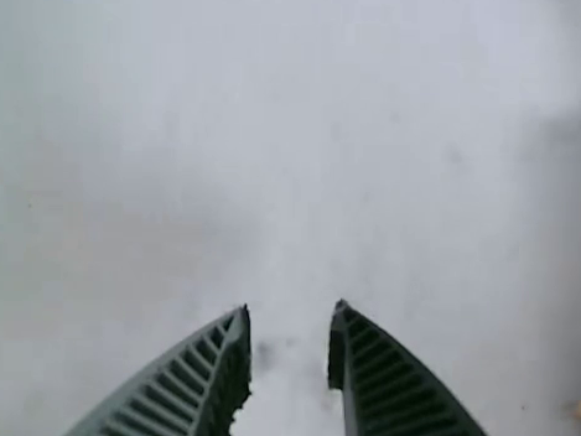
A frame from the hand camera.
Q: how far away is the surface at (430, 404) from the camera in this shot
(in mm)
A: 96 mm from the camera.
Q: Camera distance of the surface at (226, 212) in mm?
A: Somewhere near 189 mm.
Q: distance camera the surface at (496, 74)
(in mm)
A: I'd estimate 194 mm.
Q: Tell me the distance between the camera and the surface at (88, 175). (in mm)
A: Estimated at 193 mm.
Q: camera to the surface at (102, 351) distance pls
(in mm)
A: The depth is 182 mm.
Q: Please report the distance between the lens and the surface at (209, 159). (in mm)
A: The depth is 192 mm.
Q: how far away is the surface at (496, 74) from the surface at (134, 9)
(in mm)
A: Straight line: 131 mm.
